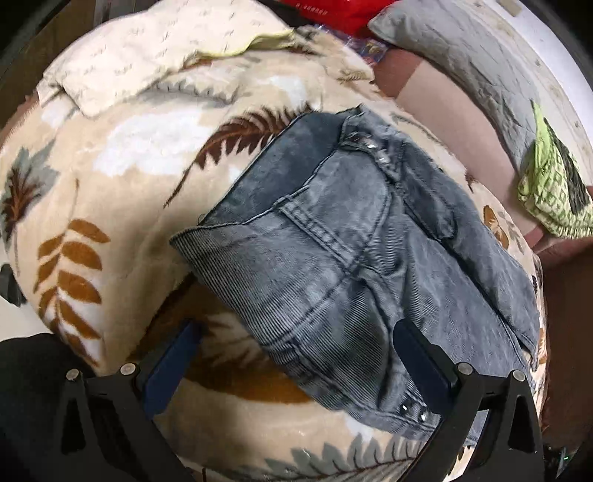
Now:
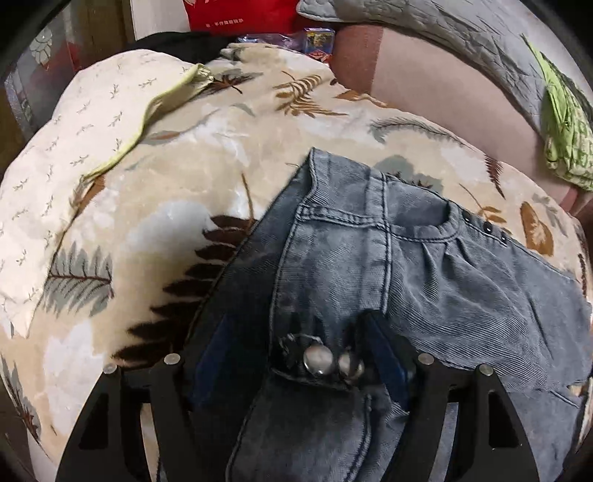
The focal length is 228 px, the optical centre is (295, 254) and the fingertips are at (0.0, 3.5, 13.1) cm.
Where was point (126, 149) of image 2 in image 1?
[231, 54]
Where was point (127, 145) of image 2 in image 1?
[233, 52]
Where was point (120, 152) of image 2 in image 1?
[226, 53]
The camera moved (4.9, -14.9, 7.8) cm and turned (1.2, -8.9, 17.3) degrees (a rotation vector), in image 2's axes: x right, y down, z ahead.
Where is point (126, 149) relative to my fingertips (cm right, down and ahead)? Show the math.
Same point in image 1: (231, 54)
Lens distortion: large, but it mostly cancels out here
Corrected for the turn = (231, 54) rotated by (-1.2, 8.9, -17.3) degrees = (217, 93)
Parallax in x = 217 - 126 = 91 px
Pixels from centre = 217 - 295 = -78 px
Depth = (focal length × move right - pixels from centre × move ahead) / parallax = (228 × 4.9 - (-78) × 7.8) / 91 = (1117.2 - (-608.4)) / 91 = 1725.6 / 91 = 19.0 cm
Right of the camera ≈ -19.8 cm
Down from the camera ≈ -12.3 cm
Offset = (right, down, depth) - fingertips = (-19.8, -12.3, 19.0) - (0.0, 3.5, 13.1) = (-19.8, -15.8, 5.9) cm
Would closing now pinch that exact spot? no
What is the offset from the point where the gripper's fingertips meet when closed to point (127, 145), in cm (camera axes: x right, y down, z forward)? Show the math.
Same point in image 1: (233, 52)
Lens distortion: large, but it mostly cancels out here
Corrected for the turn = (233, 52) rotated by (-1.2, 8.9, -17.3) degrees = (218, 90)
Parallax in x = 218 - 127 = 91 px
Pixels from centre = 218 - 295 = -77 px
Depth = (focal length × move right - pixels from centre × move ahead) / parallax = (228 × 4.9 - (-77) × 7.8) / 91 = (1117.2 - (-600.6)) / 91 = 1717.8 / 91 = 18.9 cm
Right of the camera ≈ -19.6 cm
Down from the camera ≈ -12.8 cm
Offset = (right, down, depth) - fingertips = (-19.6, -12.8, 18.9) - (0.0, 3.5, 13.1) = (-19.6, -16.3, 5.8) cm
Would closing now pinch that exact spot? no
